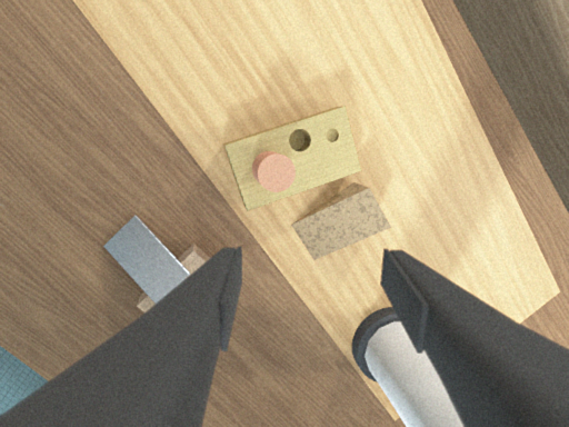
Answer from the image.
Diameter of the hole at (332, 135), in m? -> 0.013
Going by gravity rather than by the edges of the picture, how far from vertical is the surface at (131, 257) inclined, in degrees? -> 67
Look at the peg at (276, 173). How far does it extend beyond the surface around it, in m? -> 0.037
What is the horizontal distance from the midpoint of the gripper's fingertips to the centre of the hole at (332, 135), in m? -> 0.097
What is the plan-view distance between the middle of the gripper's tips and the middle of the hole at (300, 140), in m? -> 0.066
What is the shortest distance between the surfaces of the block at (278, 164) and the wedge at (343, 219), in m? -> 0.016
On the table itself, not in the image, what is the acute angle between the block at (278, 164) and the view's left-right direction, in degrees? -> 17
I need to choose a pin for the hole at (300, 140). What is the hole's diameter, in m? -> 0.021
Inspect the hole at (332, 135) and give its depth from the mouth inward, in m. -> 0.006
